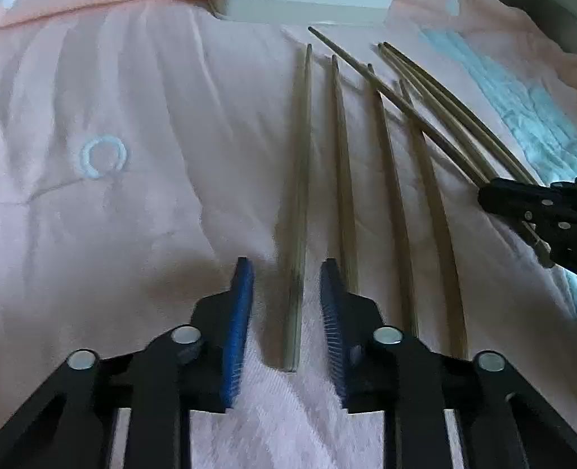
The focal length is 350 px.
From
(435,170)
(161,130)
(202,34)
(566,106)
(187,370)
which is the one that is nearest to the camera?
(187,370)

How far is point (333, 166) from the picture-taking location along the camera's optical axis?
187 mm

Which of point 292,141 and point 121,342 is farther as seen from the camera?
point 292,141

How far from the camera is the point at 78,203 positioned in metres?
0.140

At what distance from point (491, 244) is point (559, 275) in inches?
2.59

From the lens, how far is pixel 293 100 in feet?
0.697

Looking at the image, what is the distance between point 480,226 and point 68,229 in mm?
219

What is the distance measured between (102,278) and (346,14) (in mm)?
319

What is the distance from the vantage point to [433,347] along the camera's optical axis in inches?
5.56

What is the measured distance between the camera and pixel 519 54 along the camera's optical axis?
400 mm

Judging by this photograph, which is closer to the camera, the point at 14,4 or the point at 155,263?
the point at 155,263

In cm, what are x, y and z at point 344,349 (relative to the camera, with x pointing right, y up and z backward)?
(1.3, -2.7, -7.8)

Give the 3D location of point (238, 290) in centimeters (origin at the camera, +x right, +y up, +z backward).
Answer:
(-1.4, -1.6, -9.7)

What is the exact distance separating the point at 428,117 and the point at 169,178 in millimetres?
191

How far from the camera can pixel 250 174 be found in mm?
171

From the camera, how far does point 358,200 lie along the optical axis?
0.178 meters

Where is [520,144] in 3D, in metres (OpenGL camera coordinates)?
(0.210, 0.072, -0.255)

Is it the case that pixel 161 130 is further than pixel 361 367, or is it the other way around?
pixel 161 130

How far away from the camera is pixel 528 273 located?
175 millimetres

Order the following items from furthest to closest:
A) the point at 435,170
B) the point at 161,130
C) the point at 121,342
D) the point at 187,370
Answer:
the point at 435,170, the point at 161,130, the point at 121,342, the point at 187,370

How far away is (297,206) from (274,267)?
0.035 m

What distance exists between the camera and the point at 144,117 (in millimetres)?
177

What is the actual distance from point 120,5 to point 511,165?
36.6 centimetres
